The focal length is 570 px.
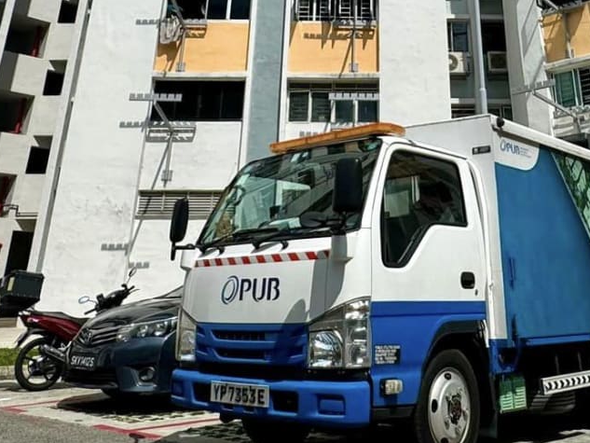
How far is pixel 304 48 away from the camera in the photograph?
18185 millimetres

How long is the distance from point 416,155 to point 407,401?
196cm

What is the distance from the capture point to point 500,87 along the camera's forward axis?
22.1 meters

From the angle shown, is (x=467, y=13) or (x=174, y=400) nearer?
(x=174, y=400)

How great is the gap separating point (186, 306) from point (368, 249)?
1603 mm

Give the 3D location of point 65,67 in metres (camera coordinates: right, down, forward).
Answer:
(-9.53, -6.42, 22.38)

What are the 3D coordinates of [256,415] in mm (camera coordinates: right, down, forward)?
(-275, 1345, 3923)

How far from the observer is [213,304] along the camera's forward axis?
4.40m

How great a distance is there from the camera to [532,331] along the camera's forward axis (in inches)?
207

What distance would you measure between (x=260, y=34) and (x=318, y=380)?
15765 mm

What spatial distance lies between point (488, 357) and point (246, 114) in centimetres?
1348

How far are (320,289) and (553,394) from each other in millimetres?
2972

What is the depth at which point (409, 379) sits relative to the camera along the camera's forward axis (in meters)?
4.09

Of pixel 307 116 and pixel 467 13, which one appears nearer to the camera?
pixel 307 116

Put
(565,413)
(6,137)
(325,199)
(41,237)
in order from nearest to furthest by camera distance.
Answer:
(325,199), (565,413), (41,237), (6,137)

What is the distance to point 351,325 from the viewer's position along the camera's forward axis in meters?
3.93

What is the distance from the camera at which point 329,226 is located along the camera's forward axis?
420 centimetres

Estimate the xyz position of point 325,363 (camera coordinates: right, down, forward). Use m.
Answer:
(0.19, 0.96, 3.89)

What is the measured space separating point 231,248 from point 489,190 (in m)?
2.29

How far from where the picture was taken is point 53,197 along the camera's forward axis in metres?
17.4

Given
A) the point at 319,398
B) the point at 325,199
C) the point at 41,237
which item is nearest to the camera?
the point at 319,398

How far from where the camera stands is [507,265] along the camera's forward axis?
16.7ft
